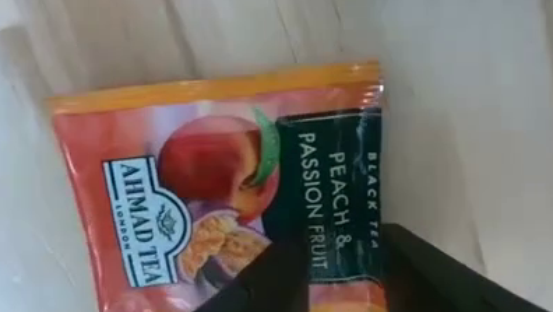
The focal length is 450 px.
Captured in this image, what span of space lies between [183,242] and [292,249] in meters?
0.04

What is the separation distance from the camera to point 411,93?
106 mm

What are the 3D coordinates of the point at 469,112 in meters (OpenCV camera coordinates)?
(0.046, -0.010, 0.105)

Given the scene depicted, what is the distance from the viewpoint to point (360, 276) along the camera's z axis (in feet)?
0.37

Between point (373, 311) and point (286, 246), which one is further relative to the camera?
point (373, 311)

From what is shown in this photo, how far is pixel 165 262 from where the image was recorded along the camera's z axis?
114 millimetres

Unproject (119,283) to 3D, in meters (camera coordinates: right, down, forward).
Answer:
(-0.040, 0.032, 0.117)

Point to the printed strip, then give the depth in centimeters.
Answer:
(334, 209), 10.7 centimeters

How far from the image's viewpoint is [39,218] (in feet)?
0.41

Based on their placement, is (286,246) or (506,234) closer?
(286,246)

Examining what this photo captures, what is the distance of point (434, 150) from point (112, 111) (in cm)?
7.7

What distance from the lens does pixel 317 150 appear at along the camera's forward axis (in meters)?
0.10

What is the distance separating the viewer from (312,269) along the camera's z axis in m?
0.11

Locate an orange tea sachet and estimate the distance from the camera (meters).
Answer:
[203,214], 0.110 meters

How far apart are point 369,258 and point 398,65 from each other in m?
0.05

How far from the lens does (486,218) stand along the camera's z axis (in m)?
0.11

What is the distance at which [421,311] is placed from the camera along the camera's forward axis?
77mm

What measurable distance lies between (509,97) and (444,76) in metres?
0.02
